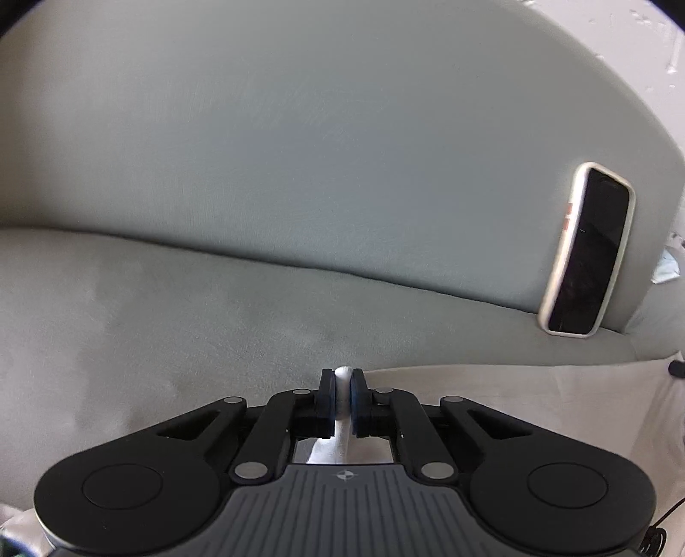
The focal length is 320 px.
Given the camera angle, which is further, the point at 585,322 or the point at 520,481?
the point at 585,322

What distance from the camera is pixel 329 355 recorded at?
0.217m

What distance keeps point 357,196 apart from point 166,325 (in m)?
0.182

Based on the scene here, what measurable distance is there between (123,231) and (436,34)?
1.125 ft

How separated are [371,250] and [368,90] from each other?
140 millimetres

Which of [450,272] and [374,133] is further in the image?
[450,272]

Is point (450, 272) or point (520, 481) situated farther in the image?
point (450, 272)

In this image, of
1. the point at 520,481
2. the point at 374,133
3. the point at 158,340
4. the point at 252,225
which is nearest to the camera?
the point at 520,481

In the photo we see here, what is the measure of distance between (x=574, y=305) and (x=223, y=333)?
13.42 inches

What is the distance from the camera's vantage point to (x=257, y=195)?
257mm

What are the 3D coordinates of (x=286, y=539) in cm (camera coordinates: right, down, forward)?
(-1.0, 3.9, 4.1)

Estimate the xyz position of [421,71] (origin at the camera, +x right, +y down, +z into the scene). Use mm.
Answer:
(58, -182, 204)

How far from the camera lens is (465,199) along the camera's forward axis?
0.260 meters

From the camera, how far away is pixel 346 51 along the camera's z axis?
7.71 inches

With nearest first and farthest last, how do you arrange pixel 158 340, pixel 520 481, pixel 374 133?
pixel 520 481
pixel 158 340
pixel 374 133

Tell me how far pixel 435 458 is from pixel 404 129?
242 millimetres

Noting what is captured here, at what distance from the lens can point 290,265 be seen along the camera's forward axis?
0.958 feet

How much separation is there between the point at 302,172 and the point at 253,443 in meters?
0.227

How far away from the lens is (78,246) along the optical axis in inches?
8.67

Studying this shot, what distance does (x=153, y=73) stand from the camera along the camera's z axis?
0.188 metres

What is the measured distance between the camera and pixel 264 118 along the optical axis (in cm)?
22.3

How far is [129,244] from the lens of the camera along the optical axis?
9.36 inches

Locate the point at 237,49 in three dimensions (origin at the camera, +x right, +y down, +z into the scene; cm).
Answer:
(-8.9, -20.2, 18.8)
